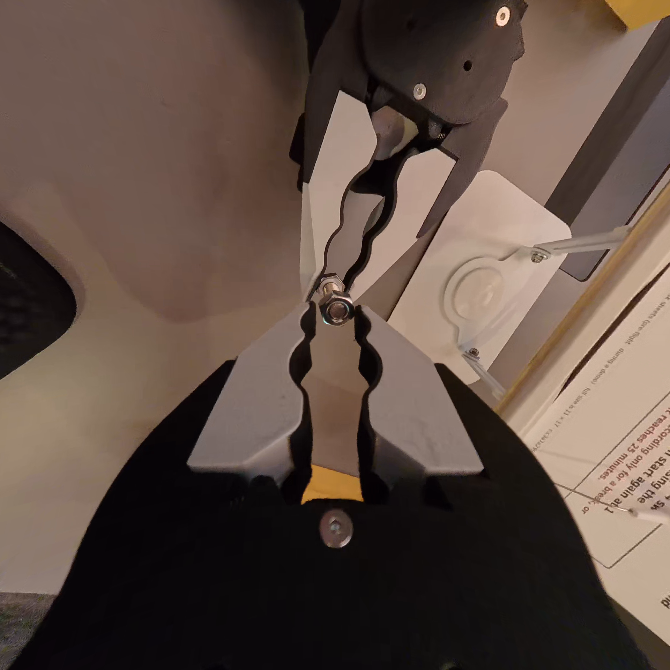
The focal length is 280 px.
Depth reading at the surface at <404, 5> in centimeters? about 11.4 centimetres
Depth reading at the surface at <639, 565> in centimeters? about 16.8 centimetres
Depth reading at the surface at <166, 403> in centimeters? about 32.5 centimetres
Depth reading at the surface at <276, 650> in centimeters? about 3.7 centimetres
